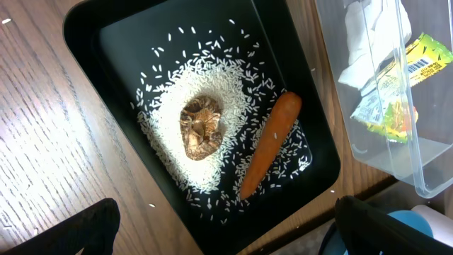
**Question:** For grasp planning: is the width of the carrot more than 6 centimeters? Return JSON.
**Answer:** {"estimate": false}

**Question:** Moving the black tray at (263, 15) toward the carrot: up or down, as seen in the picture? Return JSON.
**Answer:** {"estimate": "down"}

